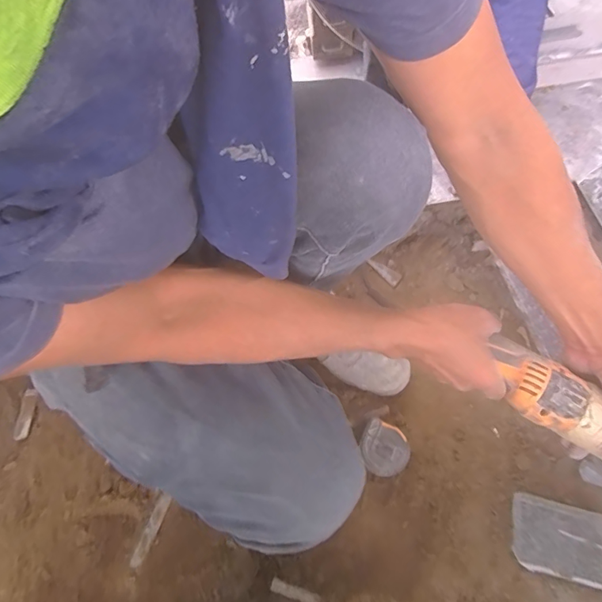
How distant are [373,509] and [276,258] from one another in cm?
44.9

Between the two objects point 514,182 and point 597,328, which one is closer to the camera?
point 514,182

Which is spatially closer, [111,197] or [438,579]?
[111,197]

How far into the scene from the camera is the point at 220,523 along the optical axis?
0.40 meters

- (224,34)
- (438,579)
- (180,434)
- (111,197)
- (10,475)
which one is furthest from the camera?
(10,475)

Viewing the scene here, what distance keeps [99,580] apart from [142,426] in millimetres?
380

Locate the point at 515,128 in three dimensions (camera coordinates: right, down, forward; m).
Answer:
(0.163, -0.131, 0.304)

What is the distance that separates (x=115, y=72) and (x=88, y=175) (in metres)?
0.04

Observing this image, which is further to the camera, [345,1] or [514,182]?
[514,182]

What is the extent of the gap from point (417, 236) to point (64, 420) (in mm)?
697

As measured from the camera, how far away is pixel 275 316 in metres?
0.36

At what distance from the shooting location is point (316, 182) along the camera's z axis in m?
0.27

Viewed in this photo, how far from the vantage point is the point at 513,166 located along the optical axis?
1.049ft

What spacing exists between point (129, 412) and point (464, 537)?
1.538 feet

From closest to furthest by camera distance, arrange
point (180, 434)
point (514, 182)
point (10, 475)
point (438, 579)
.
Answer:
point (514, 182) < point (180, 434) < point (438, 579) < point (10, 475)

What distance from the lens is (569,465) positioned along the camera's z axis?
2.006 ft

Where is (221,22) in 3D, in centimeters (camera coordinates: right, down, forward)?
(-2.6, -9.3, 13.8)

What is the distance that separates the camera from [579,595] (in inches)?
21.29

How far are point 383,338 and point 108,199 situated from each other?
0.912ft

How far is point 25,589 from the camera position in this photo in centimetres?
61.7

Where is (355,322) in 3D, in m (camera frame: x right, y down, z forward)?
(0.050, 0.019, 0.384)

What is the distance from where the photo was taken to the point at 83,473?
0.69 m

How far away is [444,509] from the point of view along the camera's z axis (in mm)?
588
